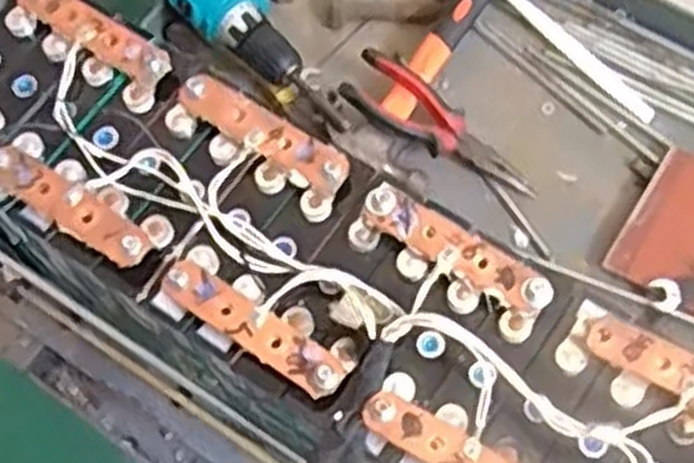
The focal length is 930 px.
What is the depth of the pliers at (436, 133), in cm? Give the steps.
Edge pixels: (362, 51), (531, 194)
True size parallel to the image plane ~ 19.7 cm
Size in the image = sqrt((531 - 362)**2 + (194 - 51)**2) = 221 px
Distance = focal length * true size / size in the image = 930 * 19.7 / 221 = 82.9 cm
